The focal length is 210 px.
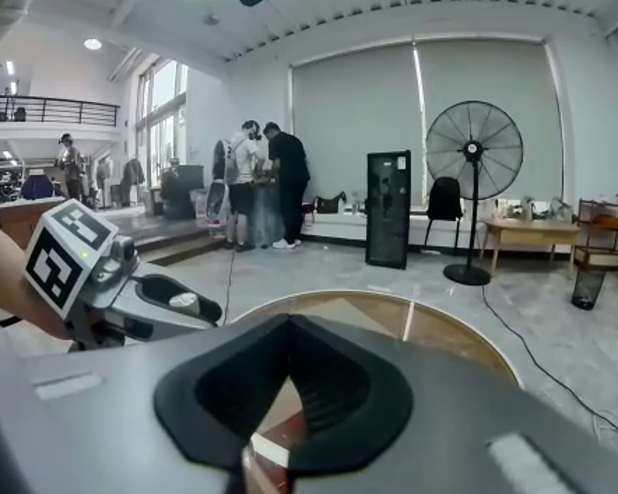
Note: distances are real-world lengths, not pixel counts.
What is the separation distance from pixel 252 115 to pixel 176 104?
2822 mm

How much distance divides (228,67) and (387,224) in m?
3.426

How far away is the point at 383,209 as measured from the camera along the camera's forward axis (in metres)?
1.847

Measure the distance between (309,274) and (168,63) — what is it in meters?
6.455

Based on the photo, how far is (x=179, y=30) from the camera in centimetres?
154.5

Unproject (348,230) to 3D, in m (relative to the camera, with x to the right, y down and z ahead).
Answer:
(0.495, -0.202, 2.595)

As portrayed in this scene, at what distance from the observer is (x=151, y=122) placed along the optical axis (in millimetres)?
4293

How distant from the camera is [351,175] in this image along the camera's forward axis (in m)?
2.563

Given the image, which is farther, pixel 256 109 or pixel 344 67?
pixel 256 109

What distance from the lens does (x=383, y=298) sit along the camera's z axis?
24.22 inches

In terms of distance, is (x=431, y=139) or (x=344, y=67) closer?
(x=431, y=139)

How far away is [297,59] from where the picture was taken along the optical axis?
2.246 meters

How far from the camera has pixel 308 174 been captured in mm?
2535

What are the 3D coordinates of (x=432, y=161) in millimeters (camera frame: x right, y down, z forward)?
(1079, -698, 1595)

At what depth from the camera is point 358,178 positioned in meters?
2.540

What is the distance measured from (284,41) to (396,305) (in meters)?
3.325

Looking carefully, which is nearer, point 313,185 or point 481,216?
point 481,216

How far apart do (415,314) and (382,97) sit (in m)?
2.596

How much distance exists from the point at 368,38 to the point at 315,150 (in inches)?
63.42

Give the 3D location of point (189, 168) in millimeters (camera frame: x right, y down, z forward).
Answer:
(-1879, -1196, 2850)

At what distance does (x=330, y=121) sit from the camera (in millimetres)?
2443
